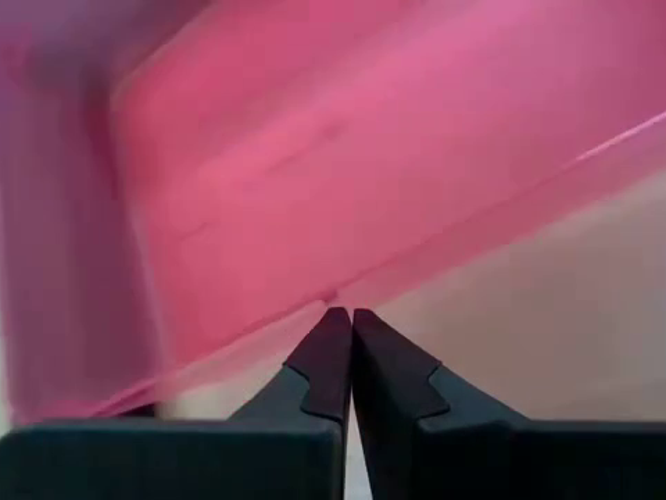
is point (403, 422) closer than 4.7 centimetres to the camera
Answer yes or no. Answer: no
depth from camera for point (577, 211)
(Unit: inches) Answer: 5.3
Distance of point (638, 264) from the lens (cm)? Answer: 12.8
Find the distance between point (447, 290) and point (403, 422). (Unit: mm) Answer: 89
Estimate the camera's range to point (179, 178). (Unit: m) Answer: 0.202
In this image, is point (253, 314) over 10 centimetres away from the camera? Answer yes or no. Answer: yes
